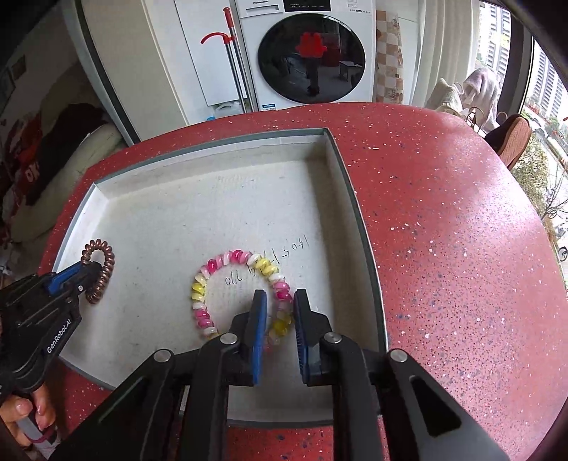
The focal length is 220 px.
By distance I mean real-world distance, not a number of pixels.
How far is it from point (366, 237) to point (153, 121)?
97.4 cm

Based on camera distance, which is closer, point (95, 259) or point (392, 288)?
point (392, 288)

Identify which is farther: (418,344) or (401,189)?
(401,189)

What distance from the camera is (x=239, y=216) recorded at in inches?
6.88

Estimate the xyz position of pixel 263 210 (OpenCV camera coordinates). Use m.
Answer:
(-0.011, -0.025, 0.174)

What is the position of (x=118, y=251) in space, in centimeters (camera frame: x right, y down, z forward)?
(-16.0, 0.9, 17.7)

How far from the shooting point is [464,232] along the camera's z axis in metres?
0.142

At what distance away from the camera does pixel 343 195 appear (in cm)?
14.9

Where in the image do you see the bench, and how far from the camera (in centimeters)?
(460,249), 13.5 centimeters

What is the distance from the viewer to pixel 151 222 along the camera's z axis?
18.8 centimetres

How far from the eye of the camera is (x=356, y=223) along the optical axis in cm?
12.5

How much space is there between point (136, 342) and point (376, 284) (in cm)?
16.7

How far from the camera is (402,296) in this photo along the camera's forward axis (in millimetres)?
127

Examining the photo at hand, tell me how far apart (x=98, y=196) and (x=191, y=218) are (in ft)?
0.589

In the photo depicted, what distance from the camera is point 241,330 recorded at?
0.086 metres

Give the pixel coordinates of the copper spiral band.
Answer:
(109,260)

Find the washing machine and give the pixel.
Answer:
(304, 53)

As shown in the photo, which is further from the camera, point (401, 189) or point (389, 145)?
point (389, 145)

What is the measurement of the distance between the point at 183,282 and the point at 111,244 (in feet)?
0.378

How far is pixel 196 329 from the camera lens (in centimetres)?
13.0

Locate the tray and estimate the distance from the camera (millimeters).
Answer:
(340,170), 149 millimeters
